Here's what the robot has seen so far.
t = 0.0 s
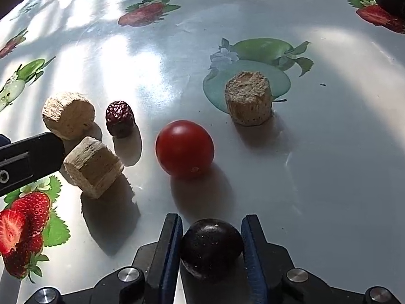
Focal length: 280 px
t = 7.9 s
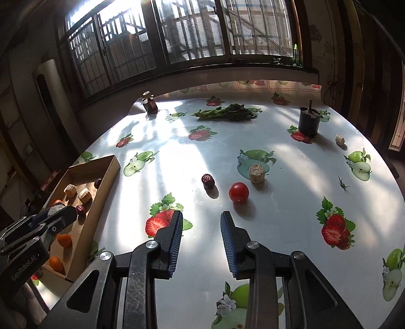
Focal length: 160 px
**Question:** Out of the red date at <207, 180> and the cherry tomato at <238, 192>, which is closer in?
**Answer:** The cherry tomato, I think.

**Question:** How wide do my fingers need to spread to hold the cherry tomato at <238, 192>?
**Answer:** 3.0 centimetres or so.

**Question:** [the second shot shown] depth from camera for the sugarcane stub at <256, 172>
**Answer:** Close to 23.9 centimetres.

